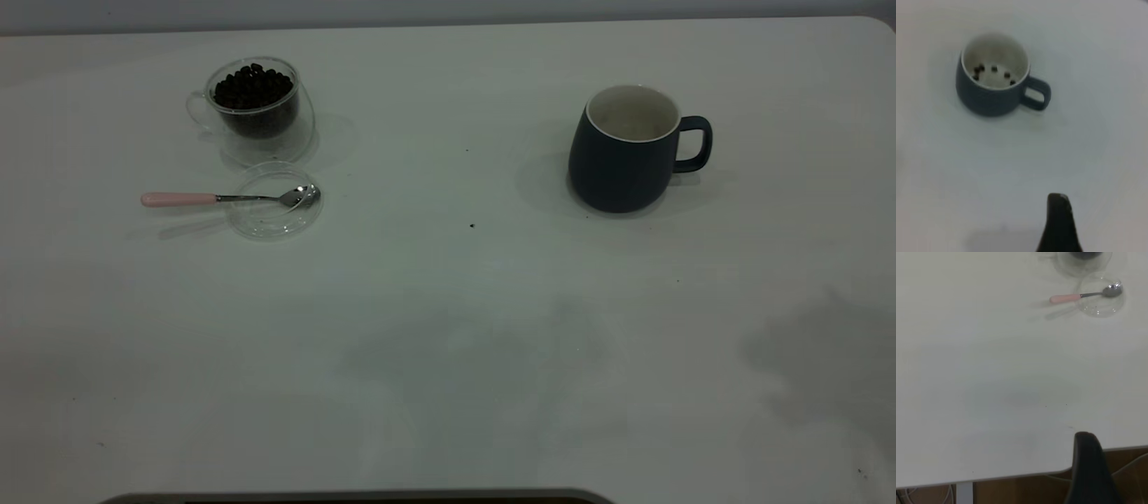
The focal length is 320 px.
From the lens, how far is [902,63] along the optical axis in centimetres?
45.0

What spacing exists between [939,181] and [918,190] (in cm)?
2.7

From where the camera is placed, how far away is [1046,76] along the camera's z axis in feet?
1.591

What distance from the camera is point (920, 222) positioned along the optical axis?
380 mm

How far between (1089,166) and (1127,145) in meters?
0.069

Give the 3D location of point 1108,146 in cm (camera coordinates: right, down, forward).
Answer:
(12.4, 3.0, 46.4)

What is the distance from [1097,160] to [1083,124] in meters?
0.056

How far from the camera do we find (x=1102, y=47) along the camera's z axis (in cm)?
52.3

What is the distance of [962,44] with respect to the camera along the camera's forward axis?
0.479 m

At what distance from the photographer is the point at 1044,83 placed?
42.3 centimetres

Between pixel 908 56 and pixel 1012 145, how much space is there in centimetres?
19.7

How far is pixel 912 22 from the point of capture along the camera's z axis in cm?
47.6

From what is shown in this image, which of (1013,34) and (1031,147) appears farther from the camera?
(1013,34)

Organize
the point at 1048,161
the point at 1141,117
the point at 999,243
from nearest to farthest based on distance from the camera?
the point at 999,243 < the point at 1048,161 < the point at 1141,117

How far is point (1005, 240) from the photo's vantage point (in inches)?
15.46

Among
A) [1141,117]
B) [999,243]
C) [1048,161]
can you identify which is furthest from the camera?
[1141,117]

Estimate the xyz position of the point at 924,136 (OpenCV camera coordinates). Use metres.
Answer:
(-0.129, 0.014, 0.418)

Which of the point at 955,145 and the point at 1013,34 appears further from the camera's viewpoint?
the point at 1013,34

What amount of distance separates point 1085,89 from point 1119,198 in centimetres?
16.5

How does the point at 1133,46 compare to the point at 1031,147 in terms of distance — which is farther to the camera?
the point at 1133,46

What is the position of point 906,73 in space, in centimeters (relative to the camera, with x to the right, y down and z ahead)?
(-16.2, -7.3, 44.6)

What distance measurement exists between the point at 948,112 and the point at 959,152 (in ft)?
0.194

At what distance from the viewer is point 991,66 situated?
0.451 m
